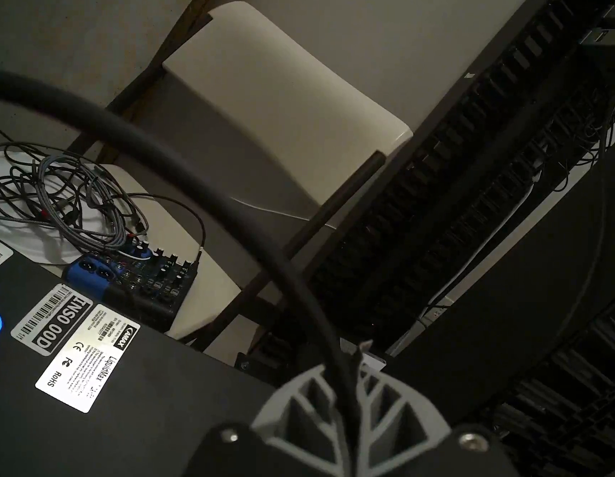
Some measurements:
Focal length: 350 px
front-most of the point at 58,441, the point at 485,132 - the point at 58,441
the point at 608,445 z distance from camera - 32.0 centimetres
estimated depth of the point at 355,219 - 98.2 centimetres
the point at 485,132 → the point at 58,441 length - 96.4 centimetres
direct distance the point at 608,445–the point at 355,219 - 76.8 centimetres
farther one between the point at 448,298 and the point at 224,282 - the point at 448,298
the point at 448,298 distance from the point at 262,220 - 67.1 centimetres
